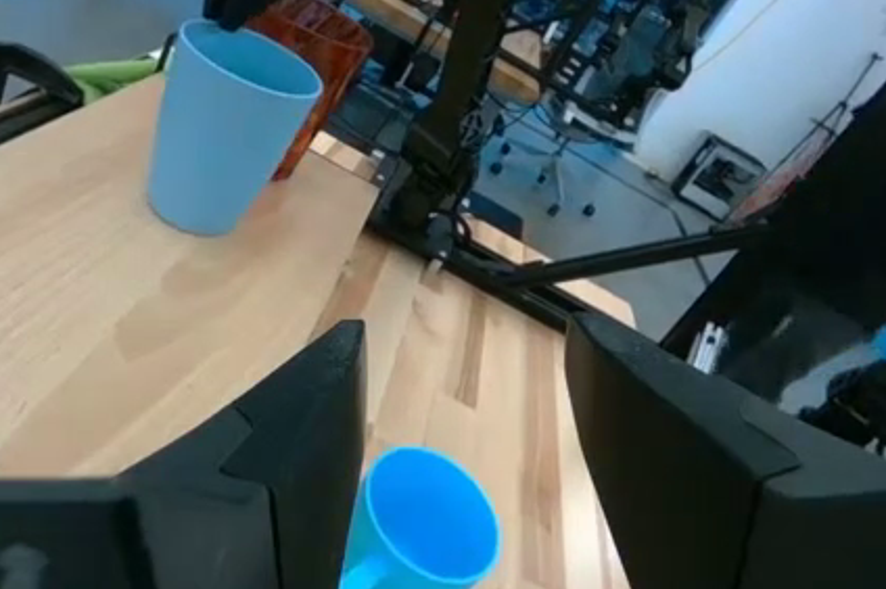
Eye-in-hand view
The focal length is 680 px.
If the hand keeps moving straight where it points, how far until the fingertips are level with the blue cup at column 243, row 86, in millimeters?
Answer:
I'd say 239 millimeters.
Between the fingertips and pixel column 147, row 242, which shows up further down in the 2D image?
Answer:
In the 2D image, the fingertips appear further down.
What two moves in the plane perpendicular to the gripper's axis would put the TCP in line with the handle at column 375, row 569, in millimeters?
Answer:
The gripper should go 25 millimeters left and 230 millimeters down.
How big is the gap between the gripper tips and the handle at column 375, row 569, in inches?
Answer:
Close to 11.4 inches.
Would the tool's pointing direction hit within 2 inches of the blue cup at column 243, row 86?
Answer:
No.
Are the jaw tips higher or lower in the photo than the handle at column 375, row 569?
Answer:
In the photo, the jaw tips appear higher than the handle at column 375, row 569.
